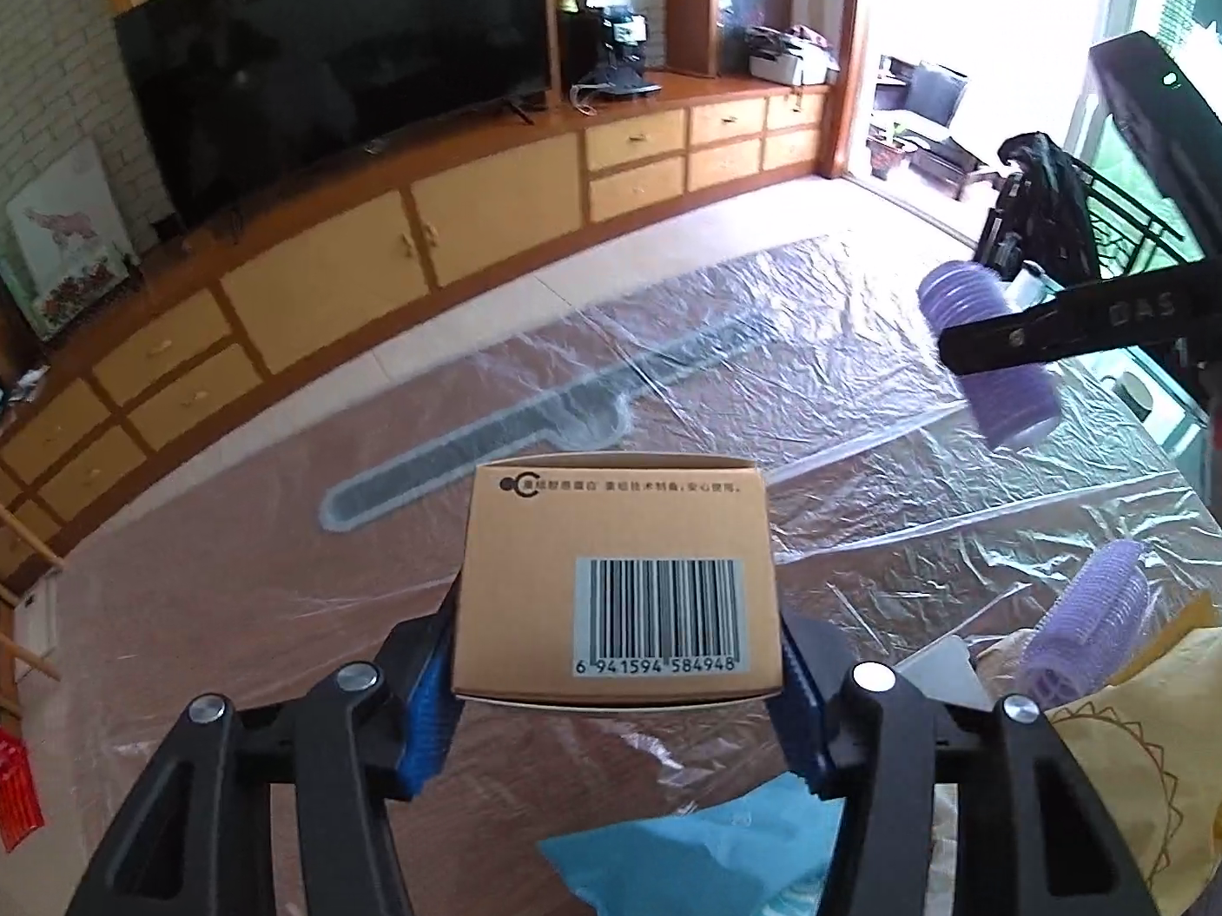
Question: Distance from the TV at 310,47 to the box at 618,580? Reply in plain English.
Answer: Around 1598 millimetres, point to point.

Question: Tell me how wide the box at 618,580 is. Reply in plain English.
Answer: Just about 55 millimetres.

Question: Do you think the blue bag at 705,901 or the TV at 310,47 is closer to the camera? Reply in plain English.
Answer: The blue bag is closer.

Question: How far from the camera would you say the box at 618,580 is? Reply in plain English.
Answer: That's 88 millimetres.

